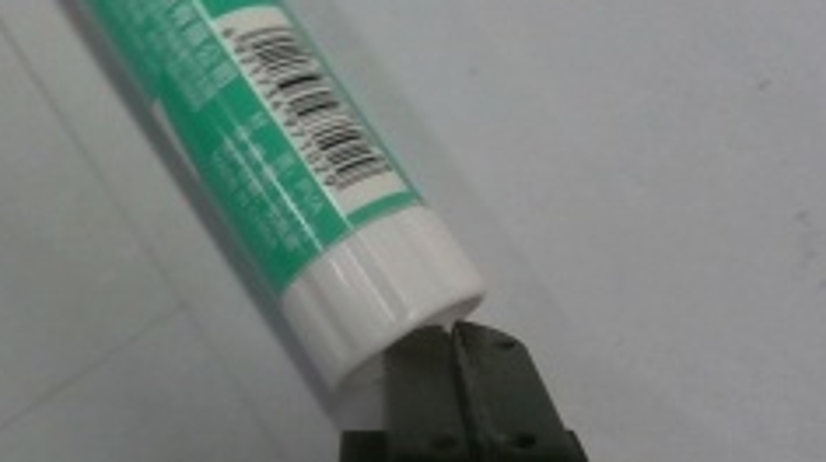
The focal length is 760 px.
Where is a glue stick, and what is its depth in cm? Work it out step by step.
Pixel: (369, 271)
Endpoints: (190, 161), (328, 72)
Apparent size = √((328 − 190)² + (161 − 72)²) = 164 px
Physical size ≈ 2.4 cm
Depth = focal length × physical size / apparent size = 760 × 2.4 / 164 = 11.1 cm
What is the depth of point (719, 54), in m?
0.12
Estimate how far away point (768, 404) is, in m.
0.12
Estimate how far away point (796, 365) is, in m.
0.12
